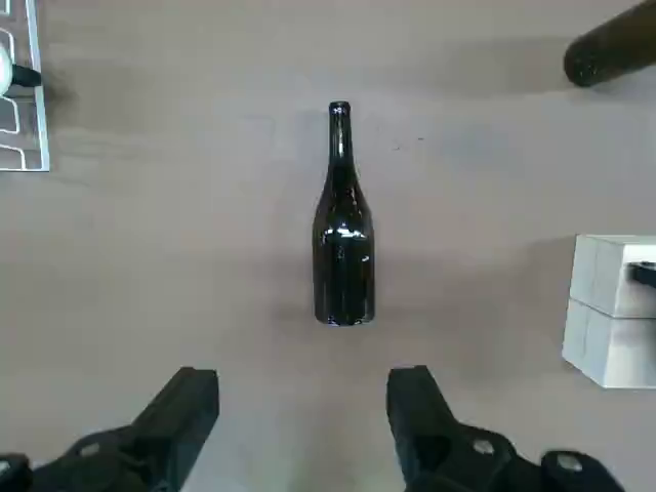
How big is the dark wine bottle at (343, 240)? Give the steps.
Physical size ≈ 29.4 cm
Edge pixels: (343, 100), (343, 325)
Apparent size = 325 - 100 = 225 px
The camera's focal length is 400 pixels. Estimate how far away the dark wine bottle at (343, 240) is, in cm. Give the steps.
Depth = focal length × physical size / apparent size = 400 × 29.4 / 225 = 52.3 cm
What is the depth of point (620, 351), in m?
0.526
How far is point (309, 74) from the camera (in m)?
0.551
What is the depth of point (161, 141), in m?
0.561
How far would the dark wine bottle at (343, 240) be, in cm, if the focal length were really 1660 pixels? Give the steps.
Depth = focal length × physical size / apparent size = 1660 × 29.4 / 225 = 216.9 cm
